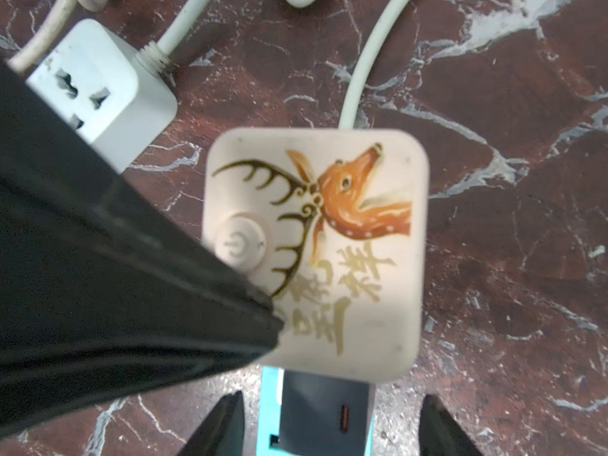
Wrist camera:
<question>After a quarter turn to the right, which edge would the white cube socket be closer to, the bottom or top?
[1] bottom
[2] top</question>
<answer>2</answer>
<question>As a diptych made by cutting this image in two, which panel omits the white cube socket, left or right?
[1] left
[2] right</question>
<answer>2</answer>
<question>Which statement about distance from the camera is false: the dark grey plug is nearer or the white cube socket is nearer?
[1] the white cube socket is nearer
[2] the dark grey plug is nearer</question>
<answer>1</answer>
